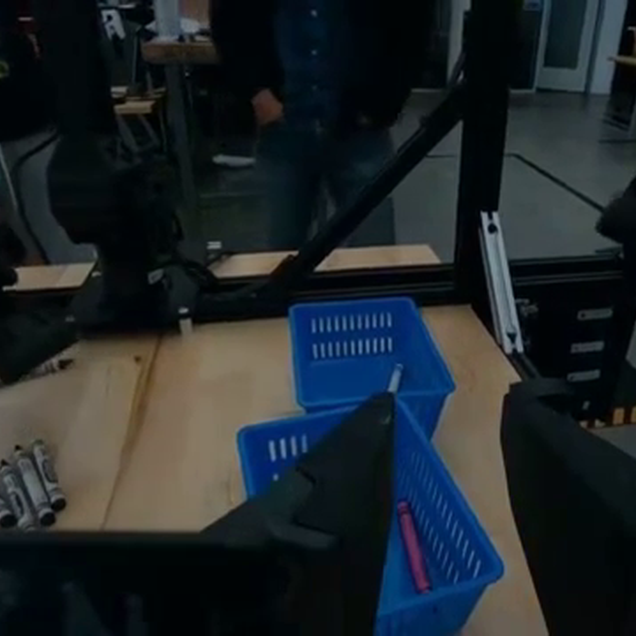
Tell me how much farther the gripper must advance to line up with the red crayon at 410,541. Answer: Approx. 18.7 cm.
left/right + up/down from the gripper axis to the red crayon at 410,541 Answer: Left by 0.5 cm, down by 19.1 cm.
